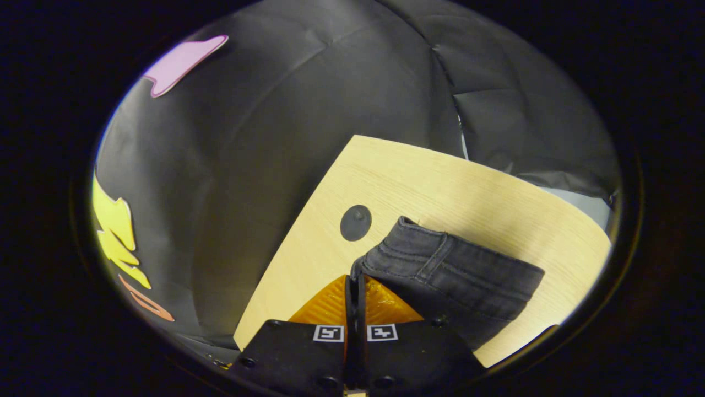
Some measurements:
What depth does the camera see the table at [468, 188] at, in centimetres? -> 15.9 cm
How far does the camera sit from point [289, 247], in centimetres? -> 33.3 cm
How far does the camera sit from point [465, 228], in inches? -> 5.8 in
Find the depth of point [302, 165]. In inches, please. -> 13.0 in
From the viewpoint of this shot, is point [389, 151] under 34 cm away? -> Yep
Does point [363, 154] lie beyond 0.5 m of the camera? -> Nope
